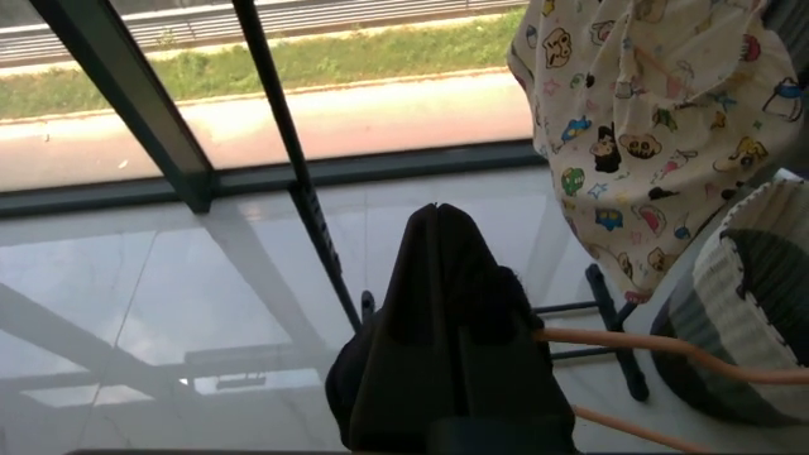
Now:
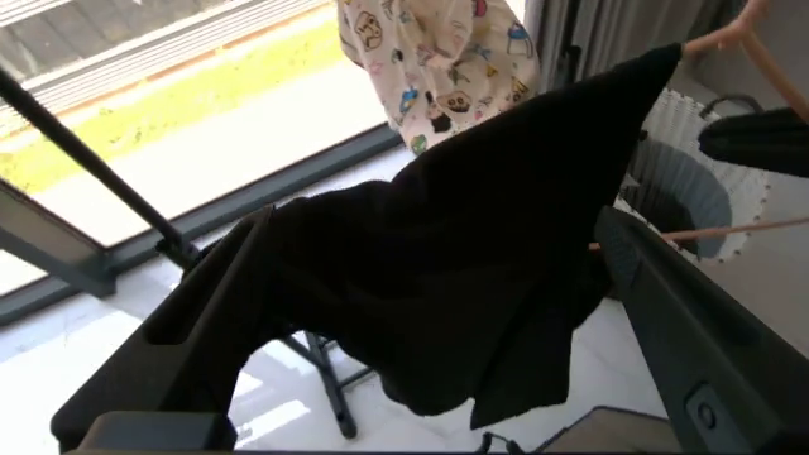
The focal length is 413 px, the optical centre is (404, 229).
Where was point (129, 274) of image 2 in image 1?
[224, 201]
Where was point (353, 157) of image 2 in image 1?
[463, 163]
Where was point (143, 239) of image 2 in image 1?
[249, 173]
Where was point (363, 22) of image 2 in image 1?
[555, 38]
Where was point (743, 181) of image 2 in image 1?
out of view
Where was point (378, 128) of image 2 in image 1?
[502, 143]
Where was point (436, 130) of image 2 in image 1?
[598, 169]
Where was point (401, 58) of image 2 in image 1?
[589, 85]
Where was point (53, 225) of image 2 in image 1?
[183, 134]
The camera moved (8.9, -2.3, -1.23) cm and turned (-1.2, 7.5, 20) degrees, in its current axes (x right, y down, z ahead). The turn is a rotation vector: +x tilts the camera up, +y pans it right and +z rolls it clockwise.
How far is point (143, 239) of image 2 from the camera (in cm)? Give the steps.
Same point in image 1: (249, 173)
Lens distortion: small
Corrected for the turn = (249, 173) rotated by (1.2, -7.5, -20) degrees = (172, 230)
Disparity in x = 172 − 143 = 29 px
Pixels from centre = 172 − 404 = -232 px
Depth = (focal length × move right − pixels from centre × move ahead) ÷ disparity = (413 × 8.9 − (-232) × (-1.23)) ÷ 29 = (3675.7 − 285.36) ÷ 29 = 3390.34 ÷ 29 = 116.9 cm
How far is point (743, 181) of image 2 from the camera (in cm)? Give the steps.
Same point in image 1: out of view, so can't triangulate
Depth by eye ≈ 72.8 cm
